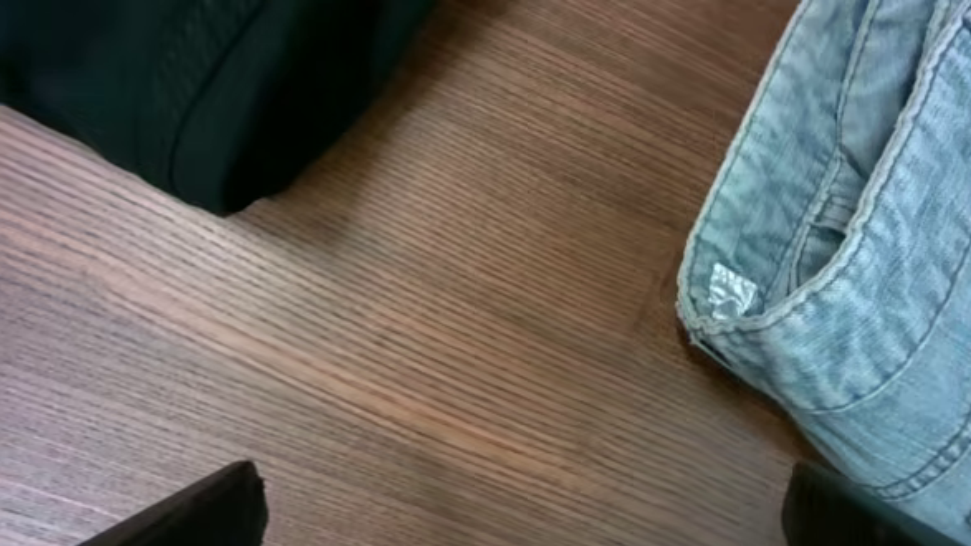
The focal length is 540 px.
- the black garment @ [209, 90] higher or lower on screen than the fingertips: higher
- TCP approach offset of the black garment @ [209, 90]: 6 centimetres
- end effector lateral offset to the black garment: left 7 centimetres
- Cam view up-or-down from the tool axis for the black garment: up
